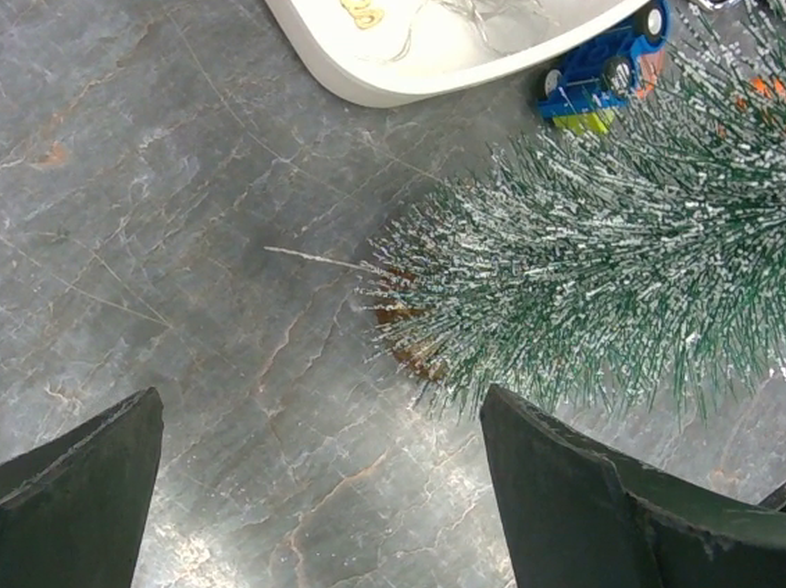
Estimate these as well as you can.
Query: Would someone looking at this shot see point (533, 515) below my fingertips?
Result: Yes.
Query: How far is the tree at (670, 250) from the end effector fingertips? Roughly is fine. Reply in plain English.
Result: From the fingertips, the distance to the tree at (670, 250) comes to 11cm.
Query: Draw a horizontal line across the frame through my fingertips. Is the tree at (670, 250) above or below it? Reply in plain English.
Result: In the frame, the tree at (670, 250) is above the fingertips.
